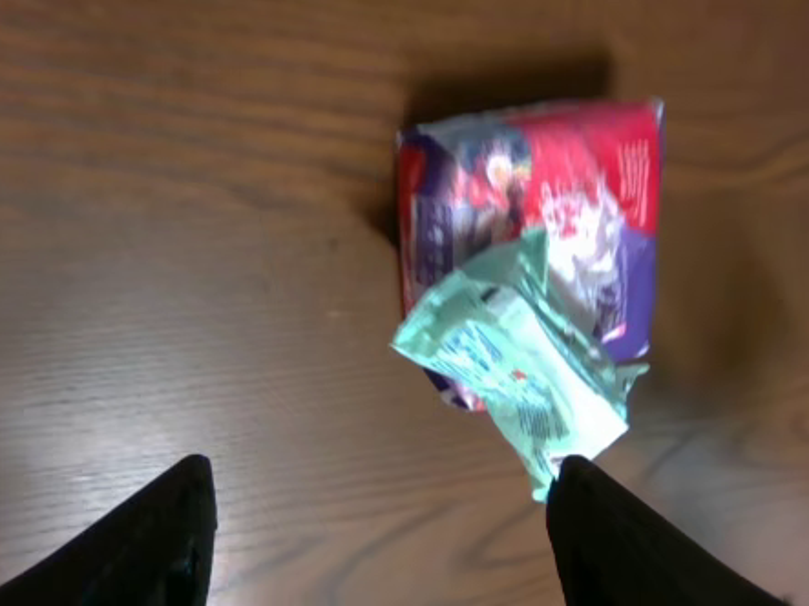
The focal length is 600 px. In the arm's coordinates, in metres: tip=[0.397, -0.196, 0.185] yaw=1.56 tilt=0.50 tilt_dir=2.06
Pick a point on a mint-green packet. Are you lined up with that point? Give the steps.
Mint-green packet: at (493, 331)
Spot straight below the gripper: (190, 266)
Offset right in the picture ≈ 0.101 m
Offset up in the picture ≈ -0.018 m
Picture right, in the arm's axes = (cos(yaw), sin(yaw)) = (cos(1.56), sin(1.56)) = (0.011, 1.000)
Picture up, in the arm's axes = (-sin(yaw), cos(yaw)) = (-1.000, 0.011)
Move = offset right * picture right + offset up * picture up = 0.101 * (0.011, 1.000) + (-0.018) * (-1.000, 0.011) = (0.019, 0.101) m
Goal = tip + move = (0.397, -0.196) + (0.019, 0.101) = (0.416, -0.095) m
Length of the move = sqrt(0.019^2 + 0.101^2) = 0.103 m
Lined up (within 0.02 m)? 0.103 >= 0.02, so no
